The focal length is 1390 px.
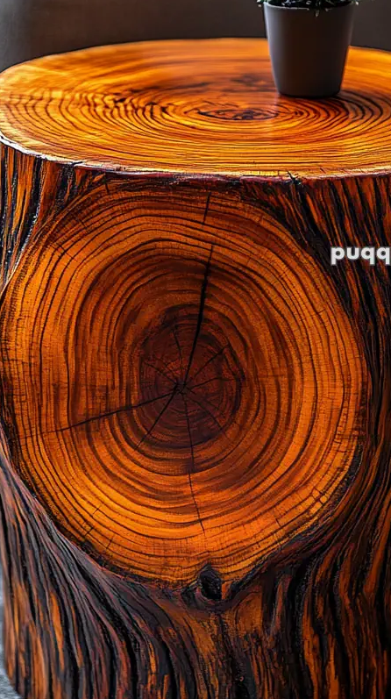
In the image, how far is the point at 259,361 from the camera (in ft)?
3.07

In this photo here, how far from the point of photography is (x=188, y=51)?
46.9 inches

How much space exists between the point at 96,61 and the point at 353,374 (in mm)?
394

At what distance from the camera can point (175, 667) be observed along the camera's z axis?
1.05m

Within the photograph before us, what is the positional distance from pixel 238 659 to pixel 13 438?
0.23 metres

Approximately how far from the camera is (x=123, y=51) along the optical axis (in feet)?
3.88

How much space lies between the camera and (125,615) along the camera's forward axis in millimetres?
1044

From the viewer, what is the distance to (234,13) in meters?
1.37

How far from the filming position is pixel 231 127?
0.99 metres

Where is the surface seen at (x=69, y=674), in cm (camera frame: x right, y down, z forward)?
(-10, 25, 111)

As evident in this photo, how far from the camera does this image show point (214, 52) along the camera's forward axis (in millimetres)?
1196

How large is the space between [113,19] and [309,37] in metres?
0.30

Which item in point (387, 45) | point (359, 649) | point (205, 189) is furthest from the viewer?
point (387, 45)

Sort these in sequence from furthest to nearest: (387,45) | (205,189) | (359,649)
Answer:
1. (387,45)
2. (359,649)
3. (205,189)

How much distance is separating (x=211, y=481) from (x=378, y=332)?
0.16m

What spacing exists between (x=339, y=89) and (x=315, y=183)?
0.23 meters

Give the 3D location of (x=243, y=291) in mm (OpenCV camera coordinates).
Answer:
(31, -38, 919)

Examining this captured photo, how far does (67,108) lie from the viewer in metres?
1.03

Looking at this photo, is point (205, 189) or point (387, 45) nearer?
point (205, 189)

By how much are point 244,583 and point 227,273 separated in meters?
0.22

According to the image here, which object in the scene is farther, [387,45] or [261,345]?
[387,45]

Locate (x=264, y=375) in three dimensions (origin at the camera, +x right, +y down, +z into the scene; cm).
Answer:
(5, 2, 94)

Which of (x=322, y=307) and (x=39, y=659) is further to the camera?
(x=39, y=659)
